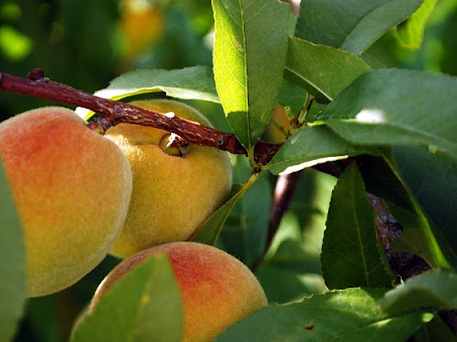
How far from the camera would you say the peach tree branch at x=100, y=107 is? Tell me briefly. The distance from the camera to the peach tree branch at x=100, y=107 is 0.415 meters.
How far does the green leaf at x=161, y=82 lie from the point of view of this shot? Tell me briefly. In camera coordinates, the green leaf at x=161, y=82 has a depth of 0.442 meters.
What distance separates the dark shadowed leaf at x=352, y=238 from the camera? Tell me briefly. Measured from the camera, the dark shadowed leaf at x=352, y=238 is 0.403 meters away.
